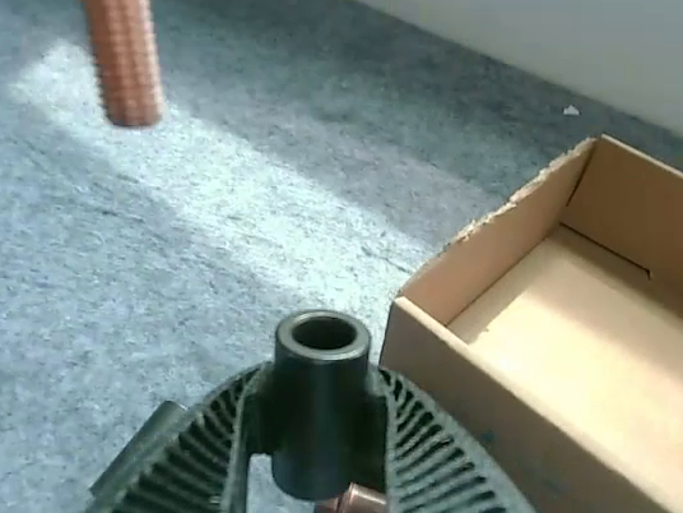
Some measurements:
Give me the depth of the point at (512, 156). Around 34.6 centimeters.
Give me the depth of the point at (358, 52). Around 42.4 centimeters.
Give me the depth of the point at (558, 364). Around 23.4 centimeters.
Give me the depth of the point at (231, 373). Around 22.0 centimeters.
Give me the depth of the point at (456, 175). Around 32.7 centimeters.
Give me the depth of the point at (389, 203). Around 30.3 centimeters.
